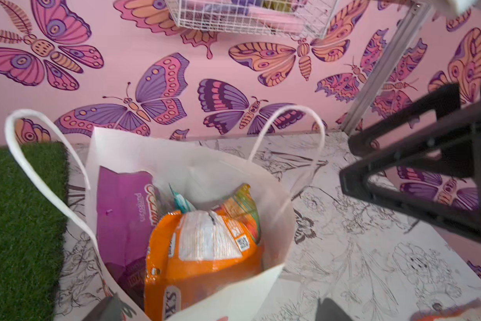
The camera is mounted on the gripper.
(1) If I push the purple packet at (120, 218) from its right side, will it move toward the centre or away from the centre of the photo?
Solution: away from the centre
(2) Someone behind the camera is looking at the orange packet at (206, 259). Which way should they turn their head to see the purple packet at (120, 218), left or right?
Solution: left
